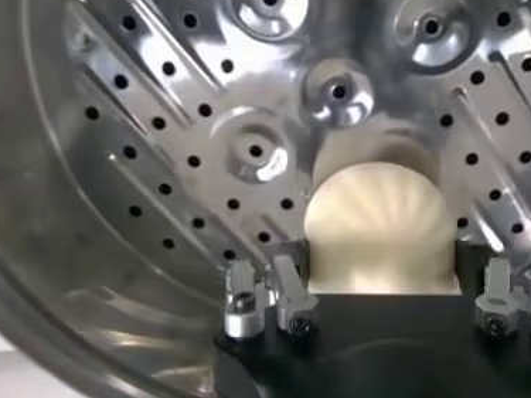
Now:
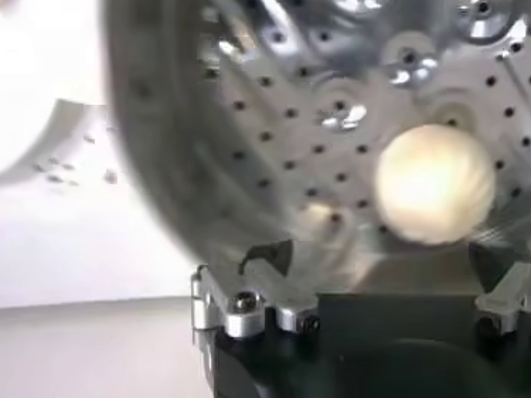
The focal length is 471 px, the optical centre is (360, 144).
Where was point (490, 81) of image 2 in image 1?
[446, 121]
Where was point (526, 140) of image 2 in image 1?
[494, 193]
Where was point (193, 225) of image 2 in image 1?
[39, 320]
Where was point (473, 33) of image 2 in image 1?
[421, 60]
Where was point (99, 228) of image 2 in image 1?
hidden
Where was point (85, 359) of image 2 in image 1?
out of view
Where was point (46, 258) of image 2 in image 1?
out of view
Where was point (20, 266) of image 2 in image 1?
out of view
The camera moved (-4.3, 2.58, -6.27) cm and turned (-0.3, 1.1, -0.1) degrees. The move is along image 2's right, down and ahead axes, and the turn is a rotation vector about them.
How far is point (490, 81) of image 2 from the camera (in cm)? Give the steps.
In image 1: (446, 121)
Lens distortion: small
Corrected for the turn = (446, 121) rotated by (0.3, -1.1, 0.1) degrees = (437, 119)
Parallax in x = 437 - 490 = -53 px
Pixels from centre = 437 - 360 = 77 px
Depth = (focal length * move right - pixels from centre * move ahead) / parallax = (471 * (-4.3) - 77 * (-6.27)) / (-53) = (-2025.3 - (-482.79)) / (-53) = -1542.51 / (-53) = 29.1 cm
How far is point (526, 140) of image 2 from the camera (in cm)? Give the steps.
In image 1: (494, 193)
Lens distortion: small
Corrected for the turn = (494, 193) rotated by (0.3, -1.1, 0.1) degrees = (484, 190)
Parallax in y = 190 - 140 = 50 px
Pixels from centre = 190 - 144 = 46 px
Depth = (focal length * move down - pixels from centre * move ahead) / parallax = (471 * 2.58 - 46 * (-6.27)) / 50 = (1215.18 - (-288.42)) / 50 = 1503.6 / 50 = 30.1 cm
